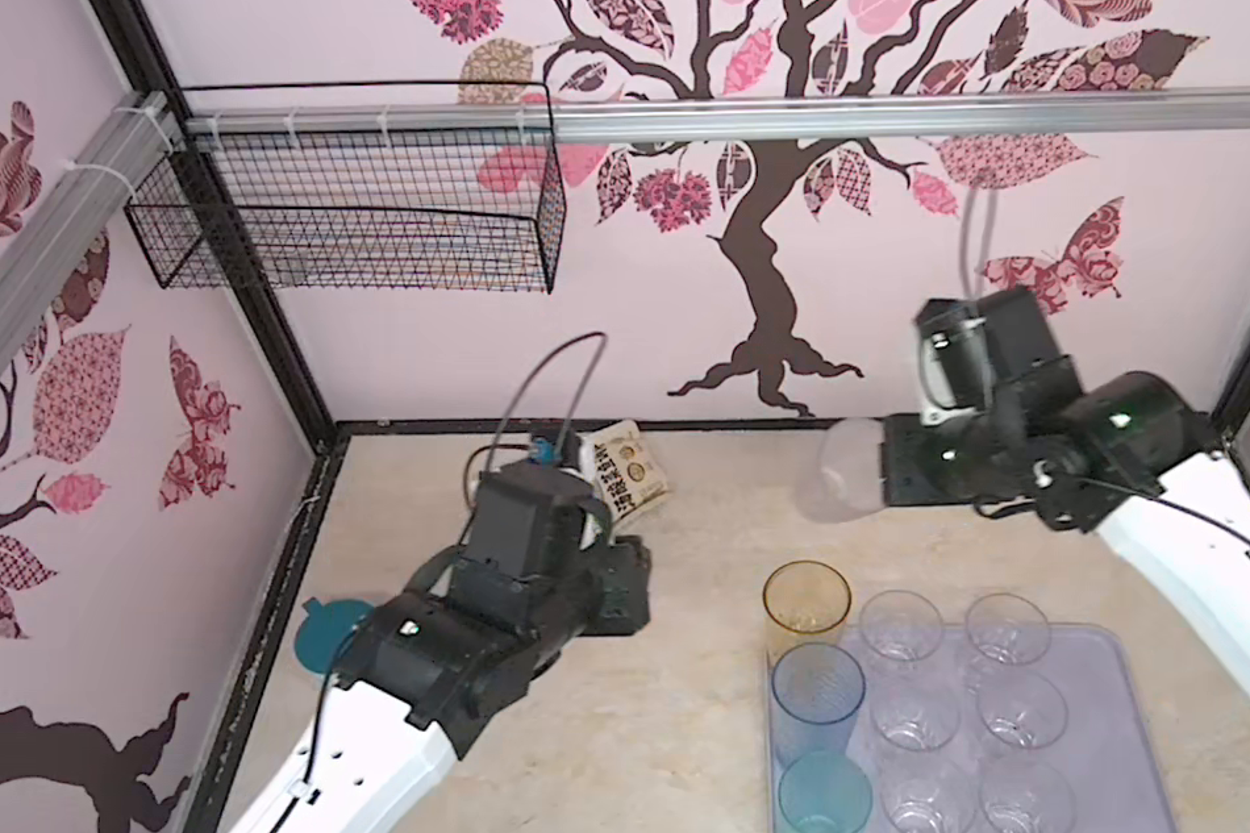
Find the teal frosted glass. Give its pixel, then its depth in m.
(821, 800), 0.888 m
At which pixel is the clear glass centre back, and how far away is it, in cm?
(1026, 816), 89.3 cm
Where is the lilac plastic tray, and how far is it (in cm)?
(959, 749), 94.9 cm
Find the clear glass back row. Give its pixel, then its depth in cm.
(1024, 709), 96.5 cm
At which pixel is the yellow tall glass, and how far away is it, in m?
(805, 600), 0.908 m
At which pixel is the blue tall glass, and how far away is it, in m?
(811, 679), 0.904 m
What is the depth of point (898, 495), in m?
0.67
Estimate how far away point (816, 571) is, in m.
0.92
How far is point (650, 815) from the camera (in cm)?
91.5
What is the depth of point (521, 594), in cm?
53.6
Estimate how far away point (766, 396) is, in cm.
125.2
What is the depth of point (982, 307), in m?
0.55
